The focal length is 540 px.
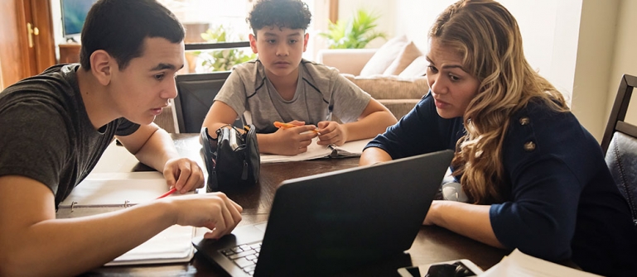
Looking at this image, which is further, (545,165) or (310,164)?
(310,164)

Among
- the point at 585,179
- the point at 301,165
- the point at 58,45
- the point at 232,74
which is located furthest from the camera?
the point at 58,45

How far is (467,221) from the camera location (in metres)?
1.00

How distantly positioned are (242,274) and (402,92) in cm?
193

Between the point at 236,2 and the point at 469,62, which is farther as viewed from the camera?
the point at 236,2

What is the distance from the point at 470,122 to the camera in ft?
3.91

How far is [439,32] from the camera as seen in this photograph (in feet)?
3.84

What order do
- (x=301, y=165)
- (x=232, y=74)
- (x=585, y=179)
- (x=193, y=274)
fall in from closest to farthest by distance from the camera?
(x=193, y=274)
(x=585, y=179)
(x=301, y=165)
(x=232, y=74)

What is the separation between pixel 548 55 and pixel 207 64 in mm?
3232

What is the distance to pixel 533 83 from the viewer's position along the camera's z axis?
3.77 ft

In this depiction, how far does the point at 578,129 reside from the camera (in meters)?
1.07

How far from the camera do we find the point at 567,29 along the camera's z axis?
8.06ft

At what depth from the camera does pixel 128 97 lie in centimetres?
118

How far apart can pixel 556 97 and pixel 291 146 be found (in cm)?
74

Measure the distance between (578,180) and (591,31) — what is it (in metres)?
1.66

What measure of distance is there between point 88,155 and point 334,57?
3.81 metres

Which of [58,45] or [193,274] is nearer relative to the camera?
[193,274]

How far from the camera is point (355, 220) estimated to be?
2.63 ft

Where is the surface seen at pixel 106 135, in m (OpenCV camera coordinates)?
(-0.52, -0.01, 1.33)

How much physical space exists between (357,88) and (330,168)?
23.0 inches

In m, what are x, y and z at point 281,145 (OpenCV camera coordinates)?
(-0.11, 0.02, 1.58)

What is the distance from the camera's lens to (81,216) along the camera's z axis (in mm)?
1077

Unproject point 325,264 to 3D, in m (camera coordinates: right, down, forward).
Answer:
(0.01, 0.19, 0.83)
